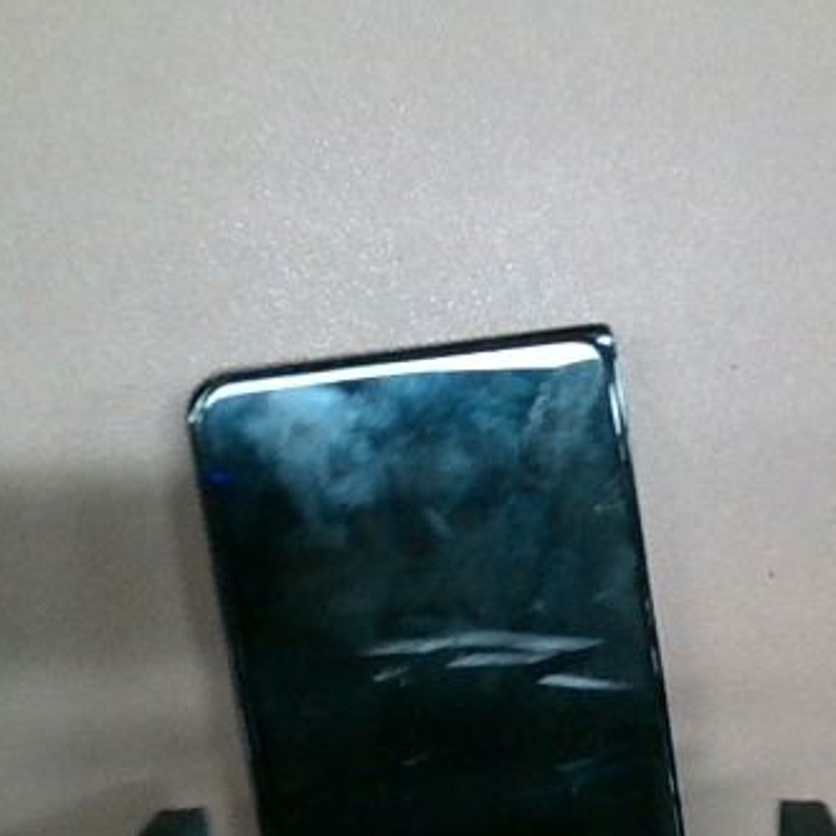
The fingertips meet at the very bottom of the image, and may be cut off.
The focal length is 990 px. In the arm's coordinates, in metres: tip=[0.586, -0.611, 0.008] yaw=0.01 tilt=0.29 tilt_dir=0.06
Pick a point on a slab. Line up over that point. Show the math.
Slab: pixel (452, 675)
Where the gripper would land: (493, 815)
Gap right in the image ≈ -0.007 m
Gap up in the image ≈ 0.025 m
Image right, in the arm's axes = (cos(yaw), sin(yaw)) = (cos(0.01), sin(0.01)) = (1.000, 0.010)
Image up, in the arm's axes = (-sin(yaw), cos(yaw)) = (-0.010, 1.000)
Move = gap right * image right + gap up * image up = -0.007 * (1.000, 0.010) + 0.025 * (-0.010, 1.000) = (-0.007, 0.025) m
New position = tip + move = (0.586, -0.611) + (-0.007, 0.025) = (0.579, -0.586) m
Distance to move = sqrt((-0.007)^2 + 0.025^2) = 0.026 m
Lined up to begin with (within 0.02 m)? 0.026 >= 0.02, so no
